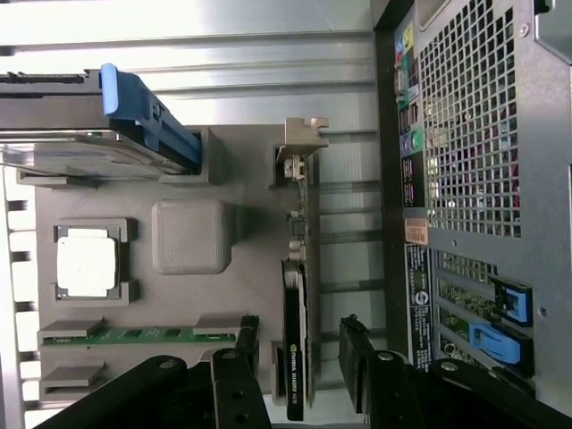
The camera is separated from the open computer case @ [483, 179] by 16.6 centimeters.
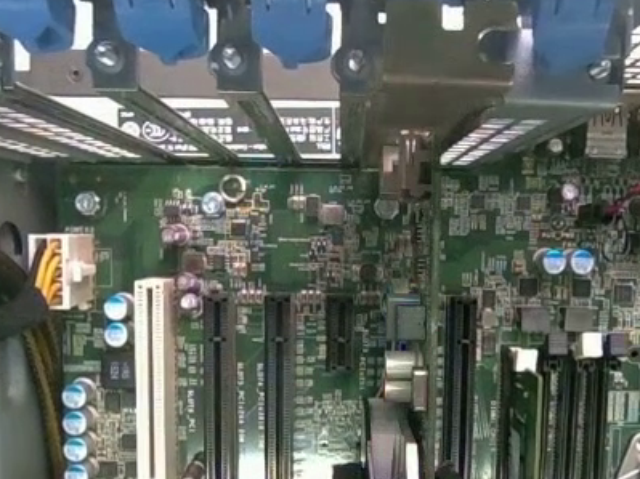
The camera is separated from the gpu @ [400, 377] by 15.8 centimeters.
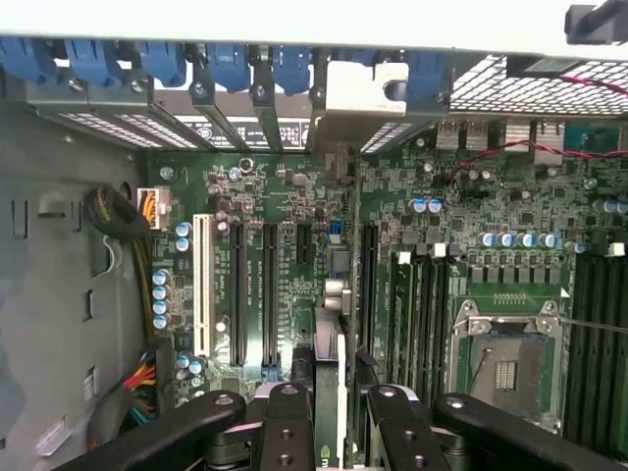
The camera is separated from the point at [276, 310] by 24.5 centimeters.
